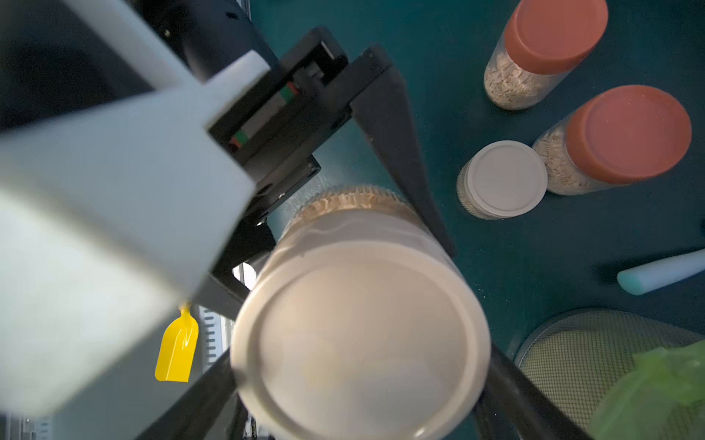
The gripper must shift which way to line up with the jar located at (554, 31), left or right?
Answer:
right
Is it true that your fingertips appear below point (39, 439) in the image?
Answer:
no
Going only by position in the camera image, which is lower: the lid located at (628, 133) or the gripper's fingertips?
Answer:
the gripper's fingertips
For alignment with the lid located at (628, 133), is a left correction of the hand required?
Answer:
no
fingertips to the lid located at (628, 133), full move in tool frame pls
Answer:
241 millimetres right, then 44 millimetres up, then 160 millimetres forward
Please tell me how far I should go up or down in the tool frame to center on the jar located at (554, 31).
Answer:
122 millimetres up
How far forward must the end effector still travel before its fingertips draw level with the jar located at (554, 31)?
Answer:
223 millimetres
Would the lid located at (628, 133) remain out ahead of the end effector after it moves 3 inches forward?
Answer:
yes
